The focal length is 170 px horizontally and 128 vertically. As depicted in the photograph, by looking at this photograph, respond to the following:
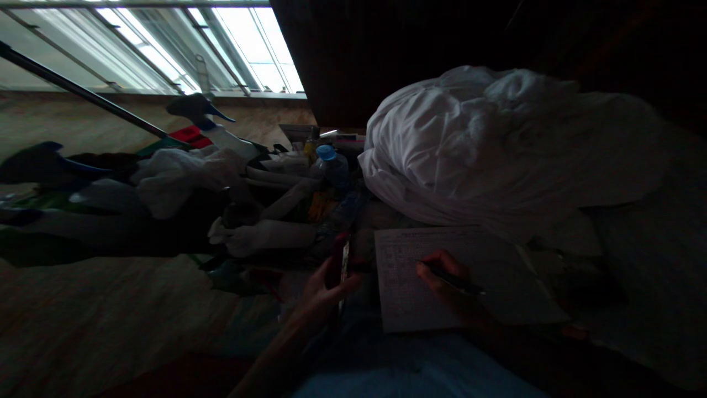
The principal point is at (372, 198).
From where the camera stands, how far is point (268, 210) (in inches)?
14.96

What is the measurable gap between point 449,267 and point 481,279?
0.348ft

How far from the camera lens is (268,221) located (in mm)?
331

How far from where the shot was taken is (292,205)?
0.410m

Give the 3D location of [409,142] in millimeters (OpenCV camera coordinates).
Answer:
(51, -103, 242)

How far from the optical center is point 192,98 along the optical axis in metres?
0.323

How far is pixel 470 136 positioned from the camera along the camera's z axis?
0.209m

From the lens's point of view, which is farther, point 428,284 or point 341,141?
point 341,141

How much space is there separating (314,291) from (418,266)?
165 millimetres

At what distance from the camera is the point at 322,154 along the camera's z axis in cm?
32.2

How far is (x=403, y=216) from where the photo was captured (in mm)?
443

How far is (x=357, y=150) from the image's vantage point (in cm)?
50.0

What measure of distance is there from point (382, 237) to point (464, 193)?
0.685 feet

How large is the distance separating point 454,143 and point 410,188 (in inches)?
5.85

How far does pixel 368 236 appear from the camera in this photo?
1.402ft

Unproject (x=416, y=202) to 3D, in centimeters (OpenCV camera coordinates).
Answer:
(8.8, 1.1, 35.5)

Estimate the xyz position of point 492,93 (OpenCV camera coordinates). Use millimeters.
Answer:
(167, -194, 245)

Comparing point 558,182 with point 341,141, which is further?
point 341,141

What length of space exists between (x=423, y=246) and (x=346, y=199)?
0.209 m

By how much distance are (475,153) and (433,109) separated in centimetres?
10.4
